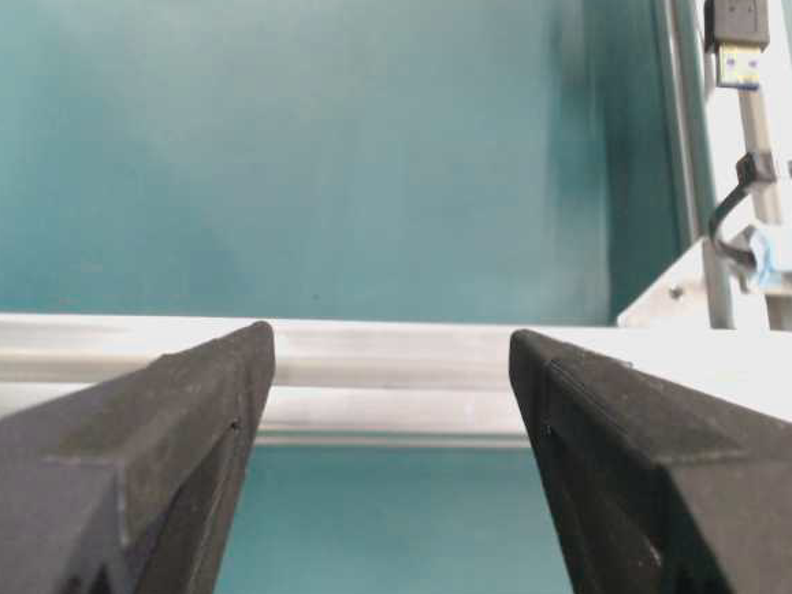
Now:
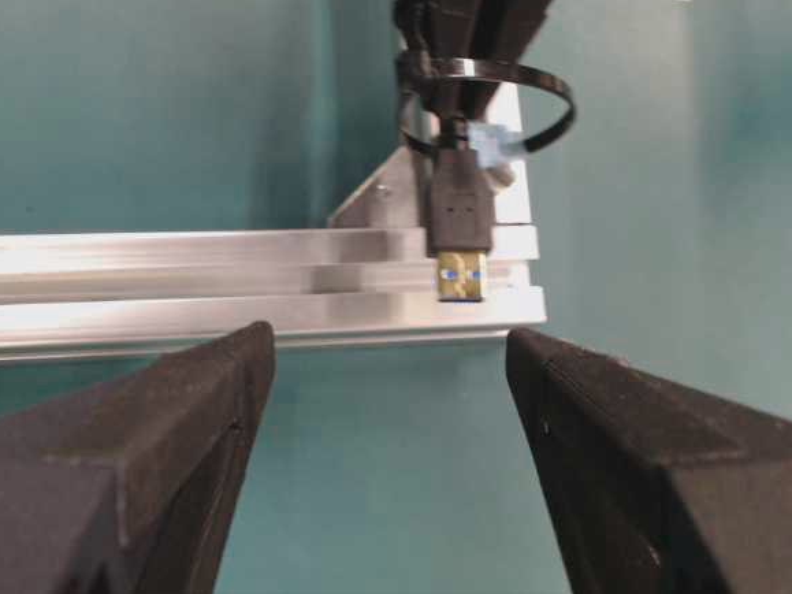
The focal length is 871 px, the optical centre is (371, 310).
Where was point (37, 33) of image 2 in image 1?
[325, 131]
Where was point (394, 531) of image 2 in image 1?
out of view
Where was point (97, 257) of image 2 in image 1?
[393, 348]
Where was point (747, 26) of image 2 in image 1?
out of view
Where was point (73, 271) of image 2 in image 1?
[369, 360]
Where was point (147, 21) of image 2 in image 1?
[426, 121]
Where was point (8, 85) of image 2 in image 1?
[298, 179]
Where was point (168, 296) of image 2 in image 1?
[459, 389]
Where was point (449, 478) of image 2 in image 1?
out of view
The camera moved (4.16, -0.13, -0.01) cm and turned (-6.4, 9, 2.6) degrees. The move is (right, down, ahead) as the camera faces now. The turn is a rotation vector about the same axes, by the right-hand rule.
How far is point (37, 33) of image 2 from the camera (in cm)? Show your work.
In image 1: (325, 131)
Lens distortion: small
With the camera's turn undone = (325, 131) rotated by (6.4, -9, -2.6) degrees = (171, 27)
Parallax in x = 171 - 37 = 134 px
Pixels from centre = 171 - 371 = -200 px
Depth = (focal length * move right - pixels from centre * move ahead) / parallax = (871 * 4.16 - (-200) * (-0.01)) / 134 = (3623.36 - 2) / 134 = 3621.36 / 134 = 27.0 cm
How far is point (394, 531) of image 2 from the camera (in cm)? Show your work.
In image 1: out of view, so can't triangulate
Depth by eye ~ 25.8 cm
